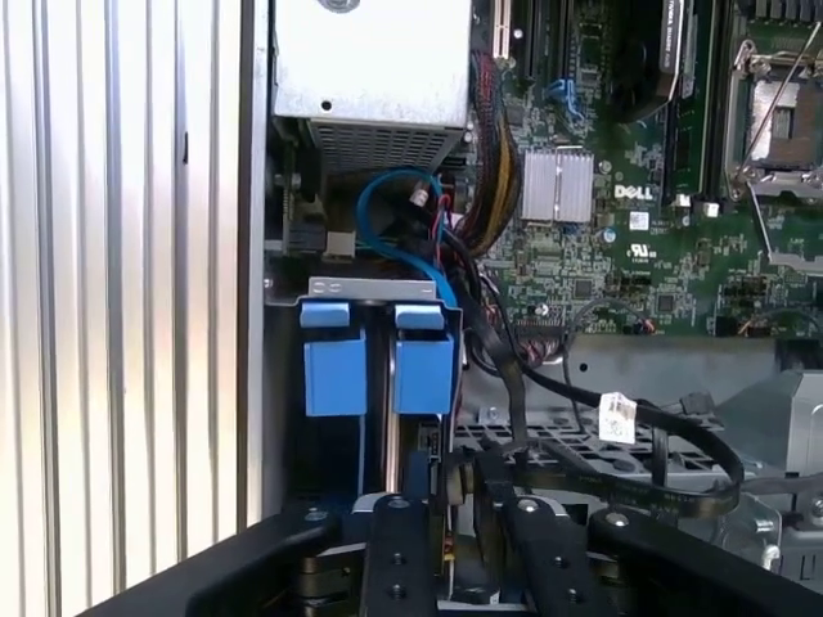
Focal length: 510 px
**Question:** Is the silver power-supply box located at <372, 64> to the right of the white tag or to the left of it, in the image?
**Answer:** Left

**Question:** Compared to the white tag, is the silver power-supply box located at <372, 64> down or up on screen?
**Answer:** Up

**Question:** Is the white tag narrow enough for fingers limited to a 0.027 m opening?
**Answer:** Yes

